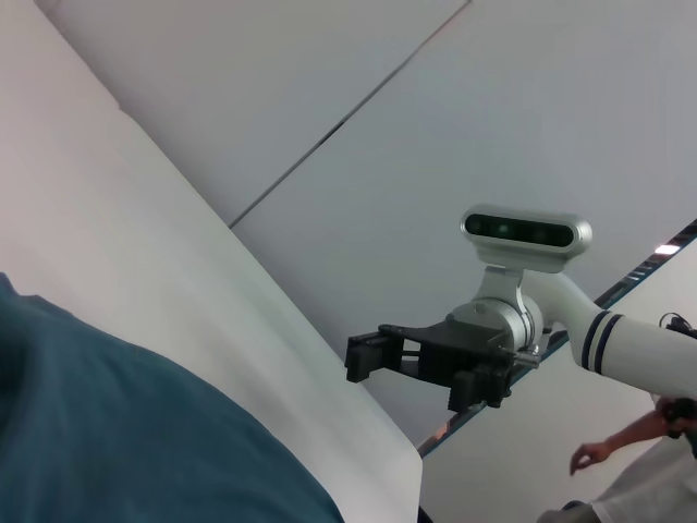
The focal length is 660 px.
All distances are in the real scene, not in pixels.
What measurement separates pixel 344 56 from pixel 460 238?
0.274m

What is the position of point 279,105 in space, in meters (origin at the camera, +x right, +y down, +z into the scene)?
(-0.081, -0.210, 0.868)

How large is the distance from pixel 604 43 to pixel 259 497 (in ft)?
2.226

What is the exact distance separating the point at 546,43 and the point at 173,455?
0.681m

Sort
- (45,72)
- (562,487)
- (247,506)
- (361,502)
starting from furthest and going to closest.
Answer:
(562,487) > (45,72) > (361,502) > (247,506)

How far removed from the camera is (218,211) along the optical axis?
0.894 m

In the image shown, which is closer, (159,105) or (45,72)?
(45,72)

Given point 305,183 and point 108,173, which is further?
point 305,183

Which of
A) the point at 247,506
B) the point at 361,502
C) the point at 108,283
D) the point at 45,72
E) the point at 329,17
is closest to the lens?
the point at 247,506

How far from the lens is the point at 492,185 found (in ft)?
2.709

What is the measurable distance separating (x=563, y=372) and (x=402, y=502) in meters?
1.851

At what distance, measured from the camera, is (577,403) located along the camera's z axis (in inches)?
92.12

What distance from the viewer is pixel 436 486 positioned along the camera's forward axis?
2.463 meters

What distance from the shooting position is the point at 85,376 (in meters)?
0.307

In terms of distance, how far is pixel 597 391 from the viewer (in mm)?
2320

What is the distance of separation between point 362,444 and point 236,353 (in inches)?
7.04

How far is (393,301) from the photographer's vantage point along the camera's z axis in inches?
33.86

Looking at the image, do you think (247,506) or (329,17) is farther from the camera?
(329,17)

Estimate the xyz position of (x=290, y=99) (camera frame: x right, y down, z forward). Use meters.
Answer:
(-0.066, -0.217, 0.865)

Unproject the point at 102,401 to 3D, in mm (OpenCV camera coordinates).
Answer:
(-108, 62, 304)

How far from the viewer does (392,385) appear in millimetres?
866

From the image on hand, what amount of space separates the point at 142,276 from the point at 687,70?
0.652m

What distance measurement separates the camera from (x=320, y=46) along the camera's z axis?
85.2 cm
